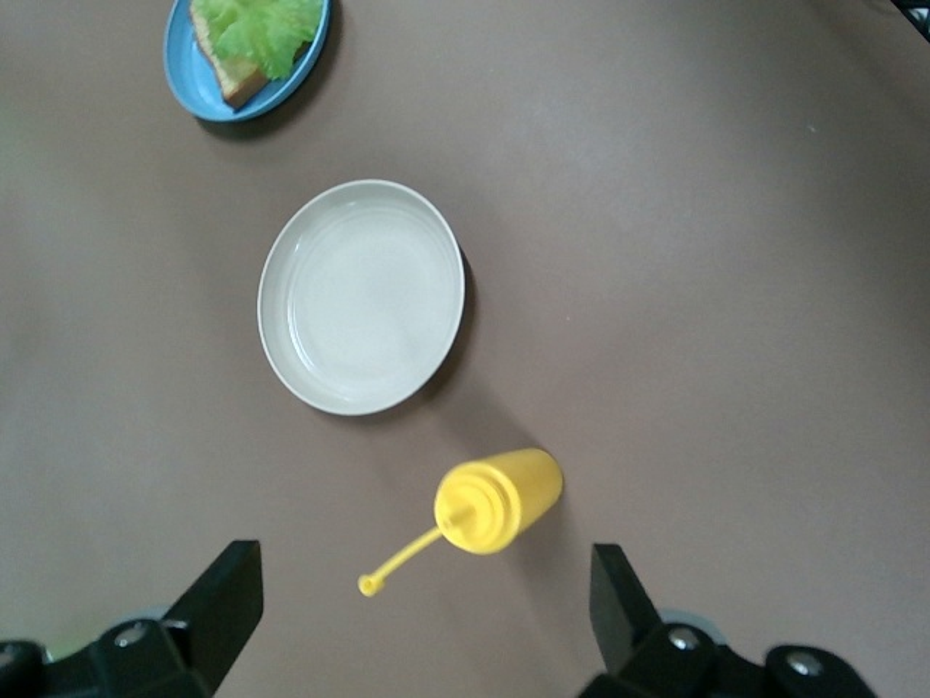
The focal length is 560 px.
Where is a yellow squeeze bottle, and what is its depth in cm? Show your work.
Location: (491, 498)
Endpoints: (442, 480), (467, 550)
Apparent span = sqrt((467 - 442)^2 + (550 - 480)^2) = 74 px
Real span ≈ 3.8 cm
Distance = focal length * real span / apparent span = 560 * 3.8 / 74 = 28.8 cm
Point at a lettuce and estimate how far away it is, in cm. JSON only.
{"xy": [263, 32], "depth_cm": 52.0}
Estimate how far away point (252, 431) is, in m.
0.522
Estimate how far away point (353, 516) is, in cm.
47.6
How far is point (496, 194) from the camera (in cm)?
46.3
